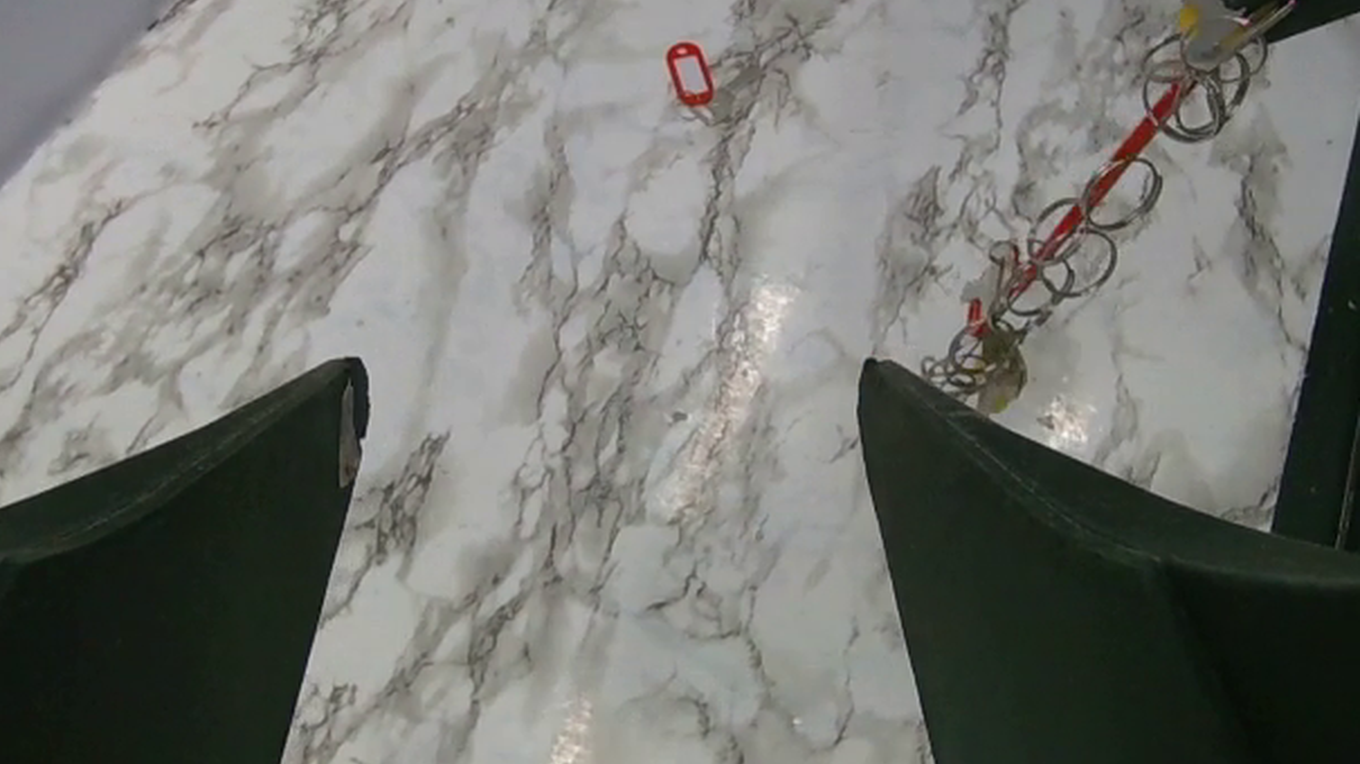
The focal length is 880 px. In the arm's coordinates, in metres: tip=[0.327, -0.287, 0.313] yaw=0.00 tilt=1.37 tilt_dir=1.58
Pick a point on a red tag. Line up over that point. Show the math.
Red tag: pixel (693, 82)
Going straight down, the gripper lands at: (673, 613)
Error right in the picture ≈ 0.018 m
Error up in the picture ≈ 0.302 m
Picture right, in the arm's axes = (cos(yaw), sin(yaw)) = (cos(0.00), sin(0.00)) = (1.000, 0.000)
Picture up, in the arm's axes = (-sin(yaw), cos(yaw)) = (0.000, 1.000)
Move = error right * picture right + error up * picture up = 0.018 * (1.000, 0.000) + 0.302 * (0.000, 1.000) = (0.018, 0.302) m
Target = tip + move = (0.327, -0.287) + (0.018, 0.302) = (0.345, 0.015) m
Length of the move = sqrt(0.018^2 + 0.302^2) = 0.303 m
Lined up to begin with (within 0.02 m)? 0.303 >= 0.02, so no
